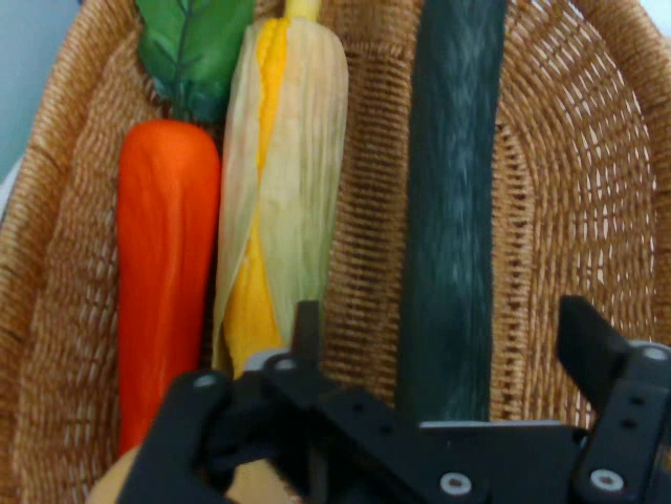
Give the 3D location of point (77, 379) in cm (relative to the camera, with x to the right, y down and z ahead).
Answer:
(-10.8, 5.3, 26.6)

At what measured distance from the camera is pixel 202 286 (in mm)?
277

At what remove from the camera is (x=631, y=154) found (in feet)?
0.95

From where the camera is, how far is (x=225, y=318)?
10.49 inches

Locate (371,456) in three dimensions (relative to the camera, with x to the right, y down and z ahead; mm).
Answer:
(6, 33, 103)

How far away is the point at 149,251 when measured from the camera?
0.886ft

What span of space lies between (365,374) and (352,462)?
17.7 cm

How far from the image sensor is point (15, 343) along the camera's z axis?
24.8 centimetres

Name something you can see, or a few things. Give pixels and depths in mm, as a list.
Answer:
- cucumber (452, 210): 179 mm
- orange carrot (166, 264): 268 mm

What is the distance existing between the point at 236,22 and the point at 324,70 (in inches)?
2.31

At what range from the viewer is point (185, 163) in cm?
27.8

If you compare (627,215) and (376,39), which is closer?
(627,215)

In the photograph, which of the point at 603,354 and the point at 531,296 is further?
the point at 531,296

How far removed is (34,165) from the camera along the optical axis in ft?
0.84

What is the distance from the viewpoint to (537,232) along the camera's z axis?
0.31 meters

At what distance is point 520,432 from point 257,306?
15.5 cm

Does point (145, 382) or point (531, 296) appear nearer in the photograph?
point (145, 382)

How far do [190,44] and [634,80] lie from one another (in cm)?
20.5
